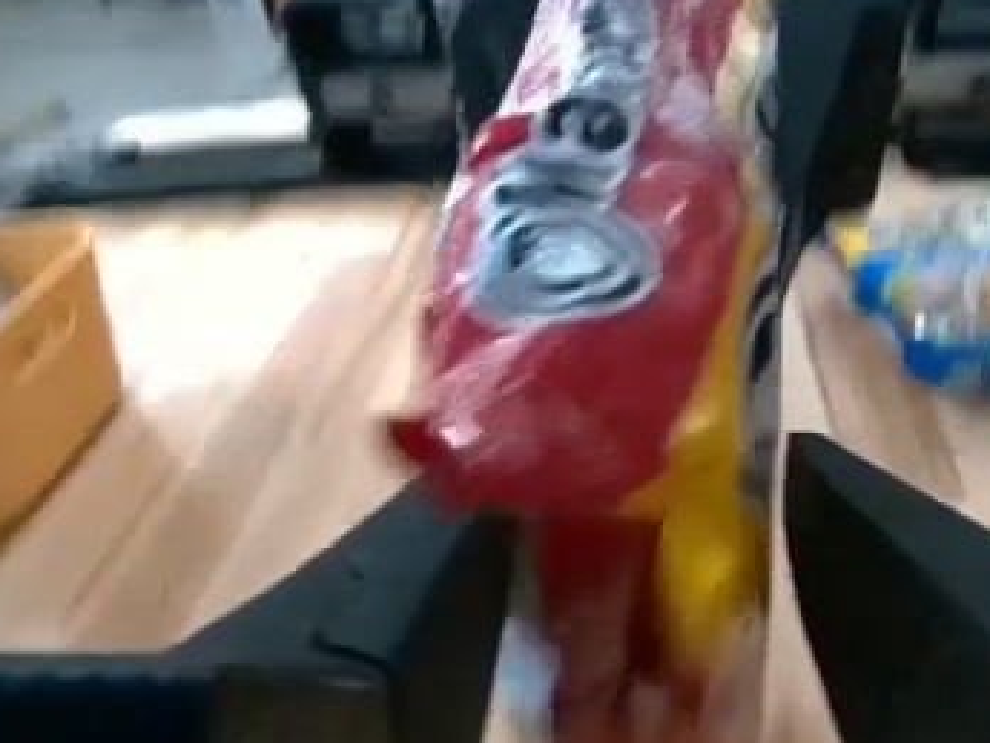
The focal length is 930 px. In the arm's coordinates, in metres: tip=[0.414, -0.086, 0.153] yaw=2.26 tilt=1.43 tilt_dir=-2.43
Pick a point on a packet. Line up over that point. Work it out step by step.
Packet: pixel (601, 282)
Where the gripper would land: (663, 478)
Offset right in the picture ~ -0.004 m
Offset up in the picture ~ -0.022 m, after correcting for the viewing angle (in raw pixels, the point is above the landing spot)
Picture right, in the arm's axes = (cos(yaw), sin(yaw)) = (cos(2.26), sin(2.26)) = (-0.636, 0.772)
Picture up, in the arm's axes = (-sin(yaw), cos(yaw)) = (-0.772, -0.636)
Move = offset right * picture right + offset up * picture up = -0.004 * (-0.636, 0.772) + (-0.022) * (-0.772, -0.636) = (0.020, 0.011) m
New position = tip + move = (0.414, -0.086) + (0.020, 0.011) = (0.434, -0.075) m
Length of the move = sqrt(0.020**2 + 0.011**2) = 0.023 m
Lined up before the move (within 0.02 m)? 0.023 >= 0.02, so no
